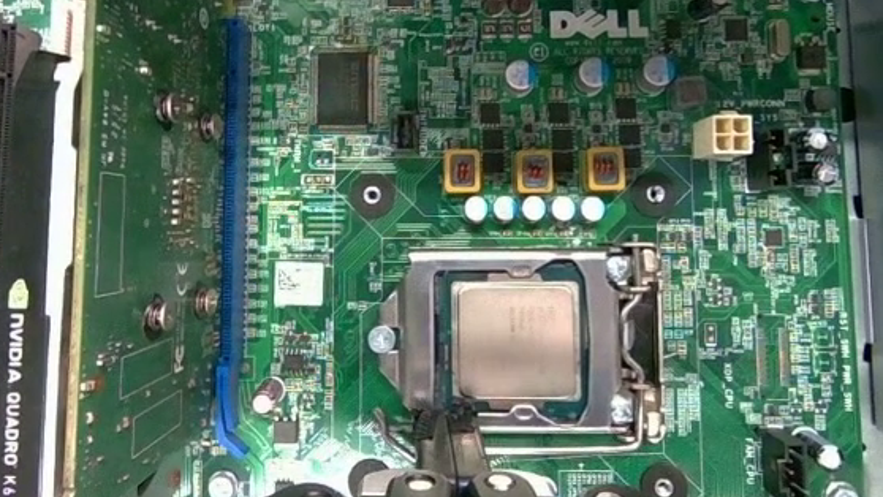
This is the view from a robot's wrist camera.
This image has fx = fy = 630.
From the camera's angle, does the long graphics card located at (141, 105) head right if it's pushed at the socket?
Yes.
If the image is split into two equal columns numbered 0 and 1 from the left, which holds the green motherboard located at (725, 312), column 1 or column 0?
Column 1.
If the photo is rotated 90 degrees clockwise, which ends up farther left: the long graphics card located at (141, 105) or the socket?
The socket.
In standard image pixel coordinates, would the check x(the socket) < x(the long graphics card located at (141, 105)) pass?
No.
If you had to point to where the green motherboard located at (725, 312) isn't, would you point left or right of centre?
Left.
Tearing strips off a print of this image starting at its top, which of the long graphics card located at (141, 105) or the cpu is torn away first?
The long graphics card.
